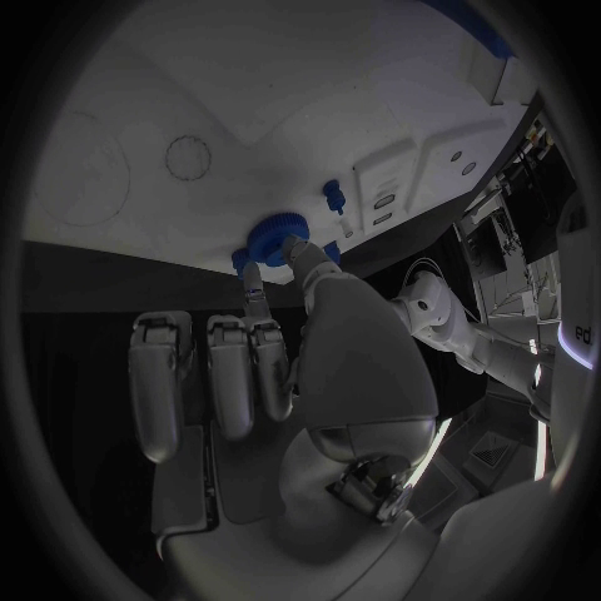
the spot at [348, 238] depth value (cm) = 23
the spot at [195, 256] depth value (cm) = 14
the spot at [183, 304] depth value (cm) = 23
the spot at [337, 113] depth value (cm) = 7
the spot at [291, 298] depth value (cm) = 45
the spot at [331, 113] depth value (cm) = 7
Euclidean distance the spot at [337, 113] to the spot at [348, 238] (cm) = 17
